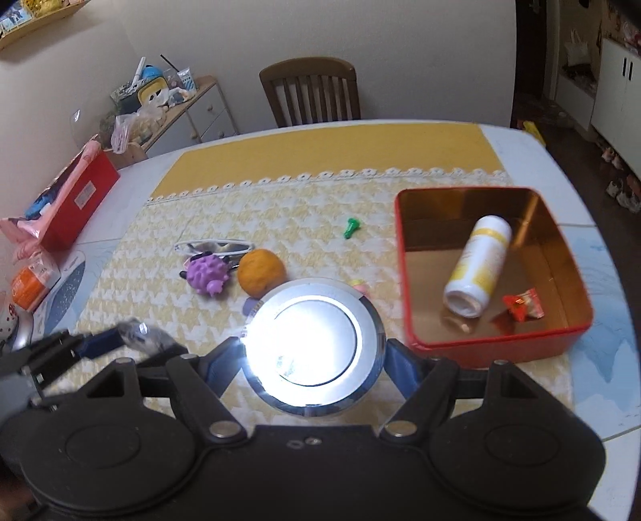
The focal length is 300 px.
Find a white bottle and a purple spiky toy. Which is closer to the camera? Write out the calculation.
White bottle: pixel (470, 286), depth ≈ 23.9 cm
Purple spiky toy: pixel (208, 275), depth ≈ 33.6 cm
Comparison: 23.9 < 33.6
Closer to the camera: white bottle
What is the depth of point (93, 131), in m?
0.770
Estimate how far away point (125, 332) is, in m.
0.161
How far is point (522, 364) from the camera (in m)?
0.229
